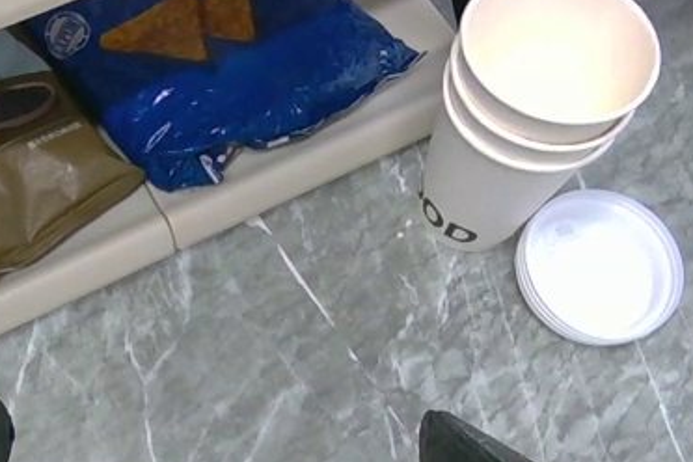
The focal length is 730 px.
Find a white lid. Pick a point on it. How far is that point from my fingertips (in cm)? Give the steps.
Where the fingertips would meet: at (210, 425), depth: about 14.9 cm
White lid: at (600, 269), depth: about 42.5 cm
Ahead = object depth - fingertip depth = 42.5 - 14.9 = 27.6 cm
Right of the fingertips: about 21.7 cm
Down from the fingertips: about -5.8 cm
Total distance = sqrt(ahead^2 + right^2 + down^2) = sqrt(27.6^2 + 21.7^2 + (-5.8)^2) = 35.6 cm
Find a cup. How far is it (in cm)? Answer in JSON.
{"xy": [559, 53], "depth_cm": 34.7}
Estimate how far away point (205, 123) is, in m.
0.399
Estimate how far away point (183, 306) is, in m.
0.431
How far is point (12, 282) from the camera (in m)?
0.405
